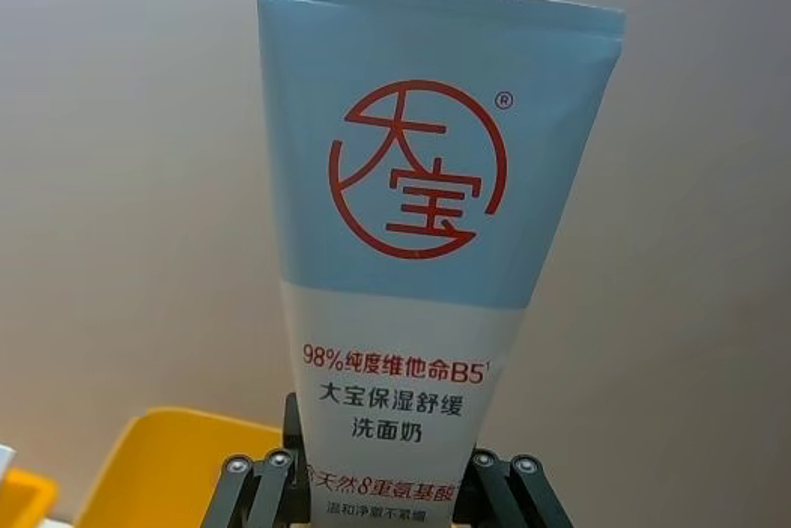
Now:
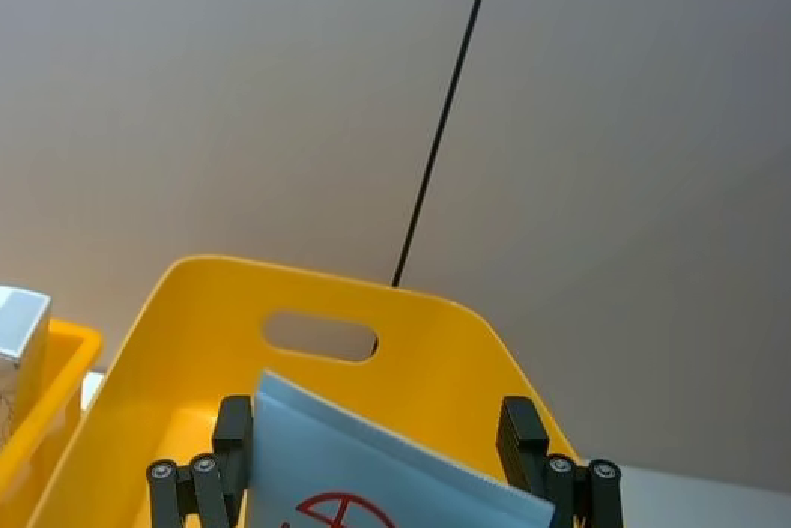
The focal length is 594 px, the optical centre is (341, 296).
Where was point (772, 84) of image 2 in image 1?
[662, 278]
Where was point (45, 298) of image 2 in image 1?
[9, 450]
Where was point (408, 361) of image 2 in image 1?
hidden
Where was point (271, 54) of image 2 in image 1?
[240, 234]
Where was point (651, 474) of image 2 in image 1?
out of view
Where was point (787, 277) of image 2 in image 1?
[693, 440]
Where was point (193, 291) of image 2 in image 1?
[151, 442]
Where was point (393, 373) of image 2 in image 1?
hidden
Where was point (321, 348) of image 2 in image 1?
hidden
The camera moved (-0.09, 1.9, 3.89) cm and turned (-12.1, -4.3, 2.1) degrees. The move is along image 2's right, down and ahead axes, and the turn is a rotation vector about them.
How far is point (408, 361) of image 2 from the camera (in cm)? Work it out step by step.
Match in image 1: hidden, so can't triangulate
Estimated depth ≈ 40.7 cm
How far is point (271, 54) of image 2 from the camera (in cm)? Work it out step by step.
Match in image 1: (240, 234)
Lens distortion: small
Without the rotation = (240, 234) rotated by (12.1, 4.3, -2.1) degrees = (277, 107)
Disparity in y = 107 − 54 = 53 px
Pixels from centre = 107 − 296 = -189 px
Depth = (focal length × move down − pixels from centre × move ahead) ÷ disparity = (594 × 1.9 − (-189) × 3.89) ÷ 53 = (1128.6 − (-735.21)) ÷ 53 = 1863.81 ÷ 53 = 35.2 cm
